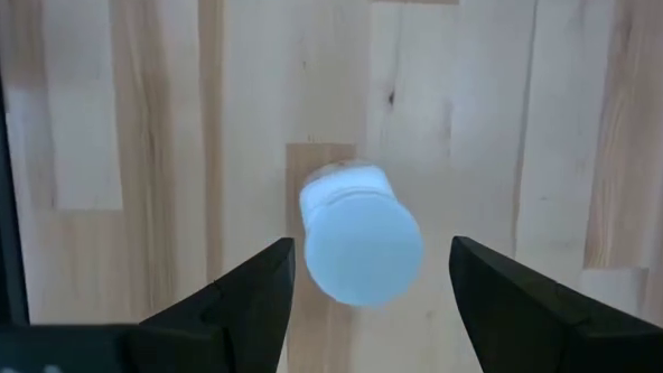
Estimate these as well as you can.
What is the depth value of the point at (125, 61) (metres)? 0.184
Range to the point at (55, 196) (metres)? 0.193
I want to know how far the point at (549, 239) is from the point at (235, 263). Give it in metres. 0.182
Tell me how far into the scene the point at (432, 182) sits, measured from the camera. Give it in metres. 0.201
